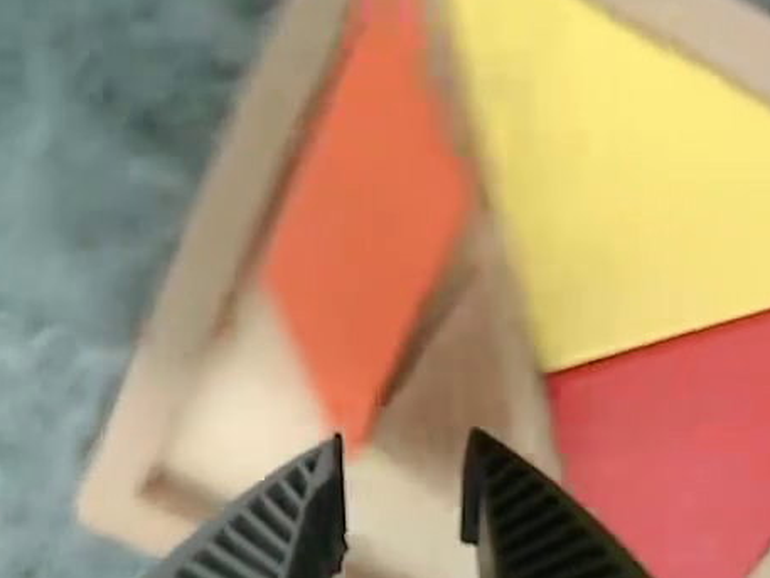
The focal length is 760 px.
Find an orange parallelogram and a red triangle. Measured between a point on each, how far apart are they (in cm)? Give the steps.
Orange parallelogram: pixel (368, 221), depth ≈ 11.7 cm
Red triangle: pixel (713, 457), depth ≈ 12.4 cm
Gap across the image ≈ 6.6 cm
Depth gap = 12.4 - 11.7 = 0.7 cm
Total distance = sqrt(gap across the image^2 + depth gap^2) = sqrt(6.6^2 + 0.7^2) = 6.6 cm
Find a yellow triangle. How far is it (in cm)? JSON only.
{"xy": [663, 189], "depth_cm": 11.2}
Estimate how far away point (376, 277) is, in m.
0.119
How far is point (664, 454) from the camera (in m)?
0.125
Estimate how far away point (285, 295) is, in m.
0.121
